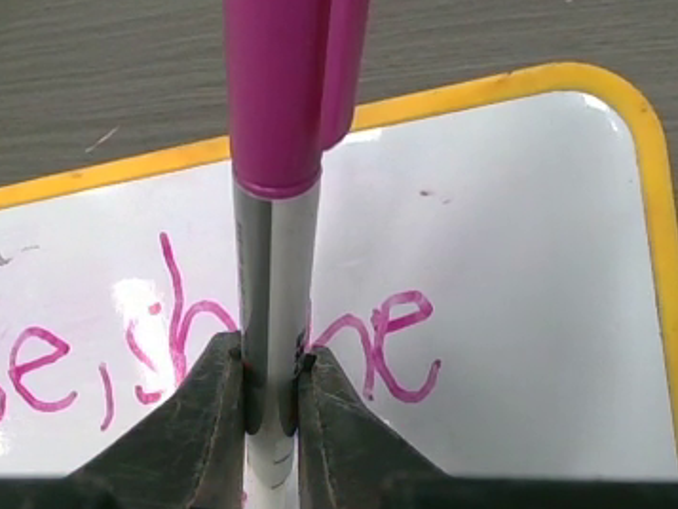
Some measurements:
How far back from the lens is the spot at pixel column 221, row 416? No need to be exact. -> 99 millimeters
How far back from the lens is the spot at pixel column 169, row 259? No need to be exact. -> 188 millimeters
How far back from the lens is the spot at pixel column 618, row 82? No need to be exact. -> 158 millimeters
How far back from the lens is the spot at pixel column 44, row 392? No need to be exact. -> 204 millimeters
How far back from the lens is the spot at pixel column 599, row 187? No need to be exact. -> 161 millimeters
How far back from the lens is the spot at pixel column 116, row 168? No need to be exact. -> 190 millimeters
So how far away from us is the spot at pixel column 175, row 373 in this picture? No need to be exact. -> 192 millimeters
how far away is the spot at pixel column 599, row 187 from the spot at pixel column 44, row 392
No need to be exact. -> 154 millimeters
